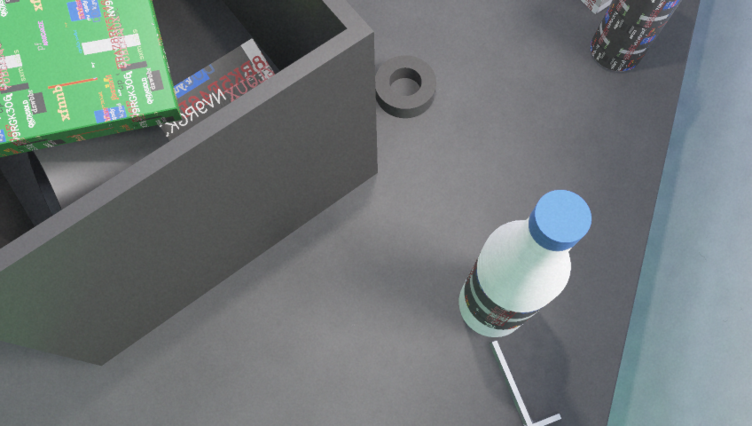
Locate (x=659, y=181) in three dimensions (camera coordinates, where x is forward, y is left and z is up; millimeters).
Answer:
(587, -269, 30)

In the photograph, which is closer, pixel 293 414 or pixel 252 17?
pixel 293 414

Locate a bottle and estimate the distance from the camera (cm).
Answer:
[523,265], 38.0 cm

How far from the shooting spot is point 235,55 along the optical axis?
1.732 ft

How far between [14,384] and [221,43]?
37.4 centimetres

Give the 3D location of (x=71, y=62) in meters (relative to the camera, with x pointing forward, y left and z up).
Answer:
(0.404, 0.199, 0.098)

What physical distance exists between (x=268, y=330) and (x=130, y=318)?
0.375 feet

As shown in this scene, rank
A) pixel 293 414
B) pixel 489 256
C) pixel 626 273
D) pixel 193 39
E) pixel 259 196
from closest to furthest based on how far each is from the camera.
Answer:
pixel 489 256 → pixel 259 196 → pixel 293 414 → pixel 626 273 → pixel 193 39

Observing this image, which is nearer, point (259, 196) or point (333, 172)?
point (259, 196)

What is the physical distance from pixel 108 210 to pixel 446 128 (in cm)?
34.7

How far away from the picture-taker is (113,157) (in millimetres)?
445

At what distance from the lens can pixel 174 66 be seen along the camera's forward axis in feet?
2.080

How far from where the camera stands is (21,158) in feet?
1.971

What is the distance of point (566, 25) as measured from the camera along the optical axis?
64.8 cm

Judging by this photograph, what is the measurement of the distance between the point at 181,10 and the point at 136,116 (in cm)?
29.5

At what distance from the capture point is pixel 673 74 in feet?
2.055

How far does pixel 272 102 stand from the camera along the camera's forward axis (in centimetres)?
37.7

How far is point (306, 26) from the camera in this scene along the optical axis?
0.459 meters
